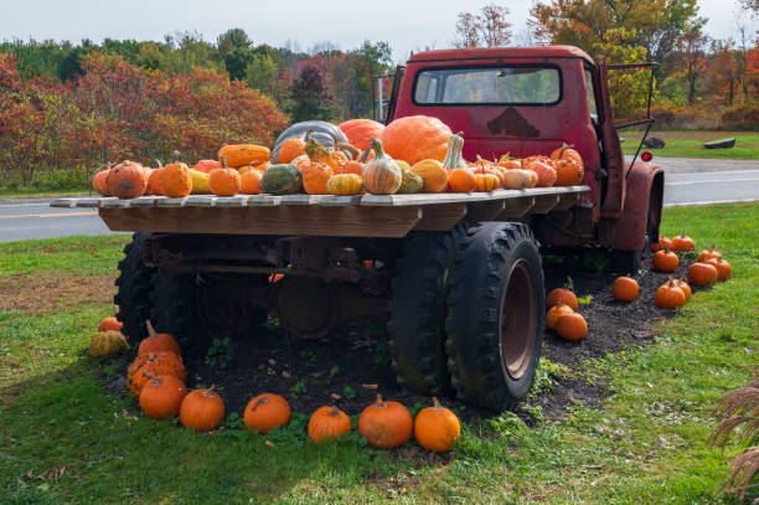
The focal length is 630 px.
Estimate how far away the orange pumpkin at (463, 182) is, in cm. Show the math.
Endpoints: (448, 180), (476, 180)
True size ≈ 15.7 cm
Size in the image = 476 - 448 = 28 px
Distance from the camera = focal length * true size / size in the image = 630 * 15.7 / 28 = 353.2 cm
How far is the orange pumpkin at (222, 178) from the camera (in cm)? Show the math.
Endpoints: (223, 154), (223, 196)
True size ≈ 23.1 cm
Size in the image = 196 - 154 = 42 px
Distance from the camera = focal length * true size / size in the image = 630 * 23.1 / 42 = 346.5 cm
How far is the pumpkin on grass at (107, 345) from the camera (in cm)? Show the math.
Endpoints: (88, 347), (126, 341)
True size ≈ 28.9 cm
Size in the image = sqrt((126 - 88)^2 + (347 - 341)^2) = 38 px
Distance from the camera = focal length * true size / size in the image = 630 * 28.9 / 38 = 479.1 cm
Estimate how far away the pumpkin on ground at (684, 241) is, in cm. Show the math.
Endpoints: (670, 243), (695, 243)
True size ≈ 32.3 cm
Size in the image = 695 - 670 = 25 px
Distance from the camera = focal length * true size / size in the image = 630 * 32.3 / 25 = 814.0 cm
